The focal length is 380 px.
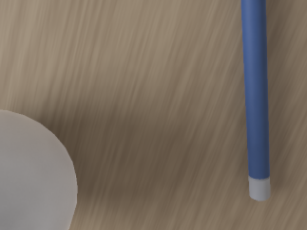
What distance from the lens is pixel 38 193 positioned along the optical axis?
0.137 m

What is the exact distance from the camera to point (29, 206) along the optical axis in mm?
134

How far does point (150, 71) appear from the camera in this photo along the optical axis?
180 millimetres

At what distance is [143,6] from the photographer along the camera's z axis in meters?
0.169

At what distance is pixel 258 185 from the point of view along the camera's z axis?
0.192m

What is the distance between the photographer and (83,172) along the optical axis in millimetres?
199

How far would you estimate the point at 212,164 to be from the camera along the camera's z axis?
7.81 inches

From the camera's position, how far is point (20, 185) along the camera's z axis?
13.3cm
